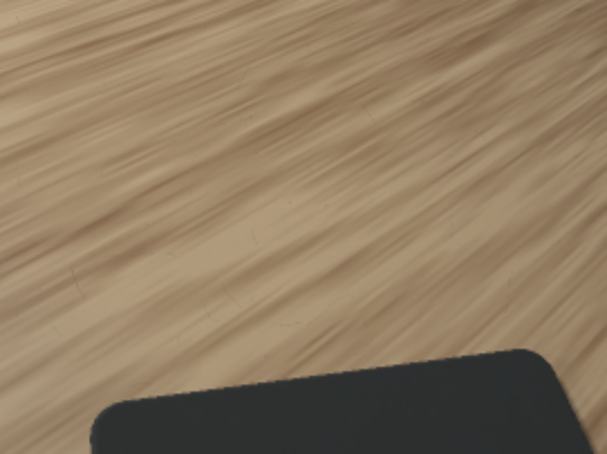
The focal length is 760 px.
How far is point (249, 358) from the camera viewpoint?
0.837 ft

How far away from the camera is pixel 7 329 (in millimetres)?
247

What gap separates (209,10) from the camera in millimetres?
379

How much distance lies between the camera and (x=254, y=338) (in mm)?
261

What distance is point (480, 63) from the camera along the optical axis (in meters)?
0.39

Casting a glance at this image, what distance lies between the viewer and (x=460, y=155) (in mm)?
344

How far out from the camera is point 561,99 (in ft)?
1.27

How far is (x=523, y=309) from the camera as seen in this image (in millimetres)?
291
